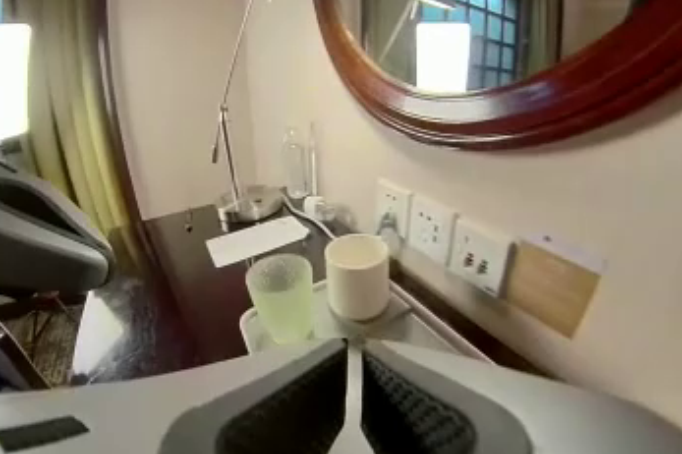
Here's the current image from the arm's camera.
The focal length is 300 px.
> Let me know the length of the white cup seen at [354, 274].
11.8 cm
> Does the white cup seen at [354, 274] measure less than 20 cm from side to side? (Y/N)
Y
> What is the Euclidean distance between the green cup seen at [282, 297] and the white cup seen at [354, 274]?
9.1 cm
